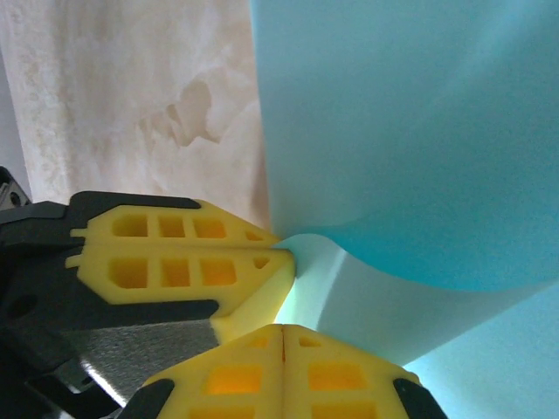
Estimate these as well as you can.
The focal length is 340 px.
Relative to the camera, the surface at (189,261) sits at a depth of 99 millimetres.
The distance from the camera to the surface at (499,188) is 71 millimetres.
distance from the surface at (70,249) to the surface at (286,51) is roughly 85 millimetres
